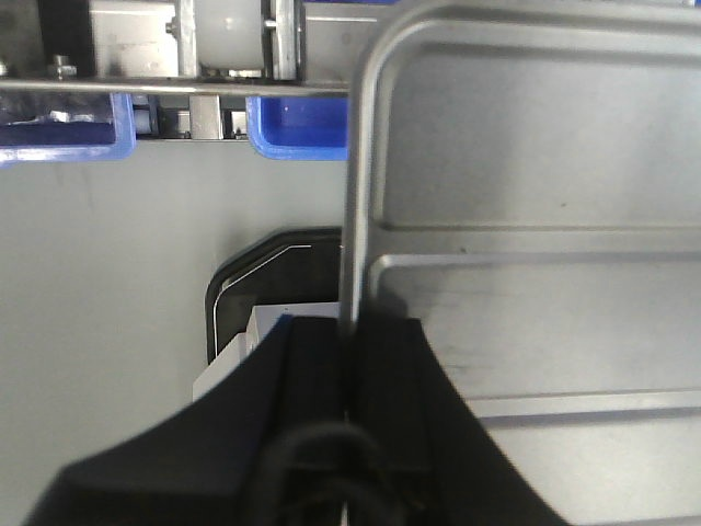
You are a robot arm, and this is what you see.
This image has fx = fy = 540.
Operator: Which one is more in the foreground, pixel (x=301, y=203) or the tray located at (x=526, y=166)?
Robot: The tray located at (x=526, y=166)
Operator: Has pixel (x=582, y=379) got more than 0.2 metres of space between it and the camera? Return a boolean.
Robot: False
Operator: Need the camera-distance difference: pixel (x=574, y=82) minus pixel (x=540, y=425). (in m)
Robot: -0.031 metres
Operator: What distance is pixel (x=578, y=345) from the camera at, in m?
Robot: 0.129 metres
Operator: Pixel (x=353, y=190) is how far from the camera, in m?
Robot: 0.114 metres
